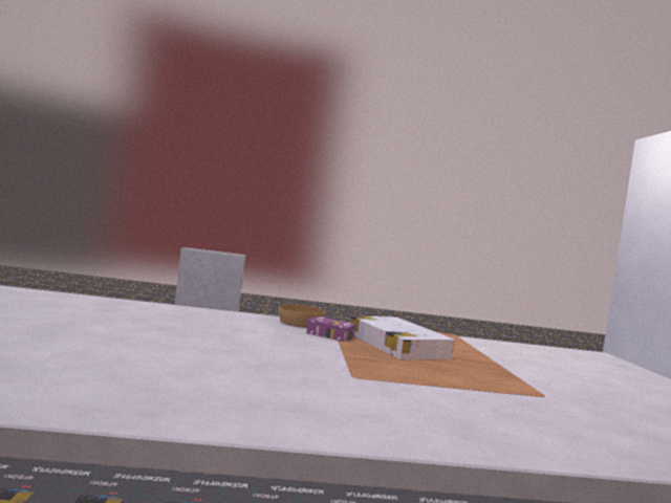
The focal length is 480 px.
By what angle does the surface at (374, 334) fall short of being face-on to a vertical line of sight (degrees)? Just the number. 90
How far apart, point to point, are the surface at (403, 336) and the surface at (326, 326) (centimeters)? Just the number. 15.0
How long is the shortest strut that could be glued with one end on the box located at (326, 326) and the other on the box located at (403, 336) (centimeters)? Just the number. 0.7
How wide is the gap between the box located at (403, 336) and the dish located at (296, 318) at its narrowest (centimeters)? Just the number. 5.8
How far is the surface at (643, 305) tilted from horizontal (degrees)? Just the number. 90
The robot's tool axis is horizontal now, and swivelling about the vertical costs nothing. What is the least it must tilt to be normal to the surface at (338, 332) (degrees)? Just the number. 1
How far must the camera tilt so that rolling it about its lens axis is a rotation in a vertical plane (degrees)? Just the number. 2
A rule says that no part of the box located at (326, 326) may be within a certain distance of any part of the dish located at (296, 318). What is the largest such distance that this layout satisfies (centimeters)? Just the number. 1.0
